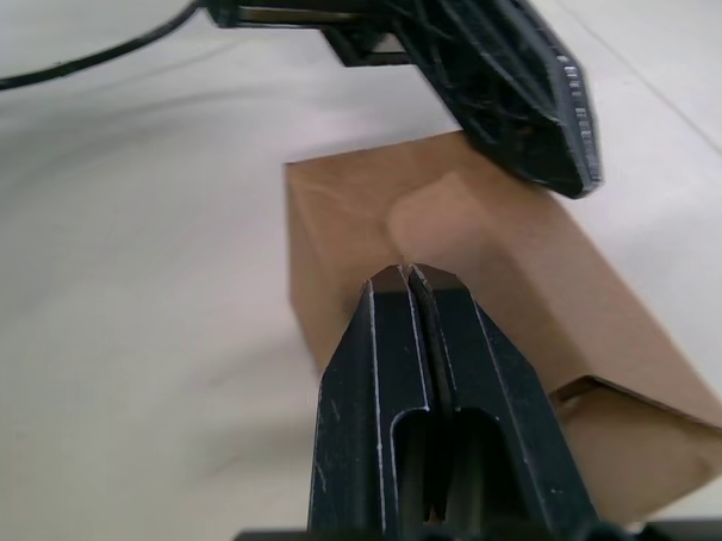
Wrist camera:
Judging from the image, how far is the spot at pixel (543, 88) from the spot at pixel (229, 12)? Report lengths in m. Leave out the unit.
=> 0.079
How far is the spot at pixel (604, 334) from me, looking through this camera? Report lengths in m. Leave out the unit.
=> 0.094
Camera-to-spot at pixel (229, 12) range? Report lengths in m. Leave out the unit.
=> 0.117
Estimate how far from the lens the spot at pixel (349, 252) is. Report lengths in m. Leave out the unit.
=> 0.110
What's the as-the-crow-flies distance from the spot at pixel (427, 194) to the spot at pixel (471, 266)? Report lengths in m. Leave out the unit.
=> 0.024
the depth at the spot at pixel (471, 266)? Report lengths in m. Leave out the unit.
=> 0.107
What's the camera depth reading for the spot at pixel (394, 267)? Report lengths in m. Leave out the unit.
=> 0.105
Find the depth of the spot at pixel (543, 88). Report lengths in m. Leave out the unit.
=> 0.107
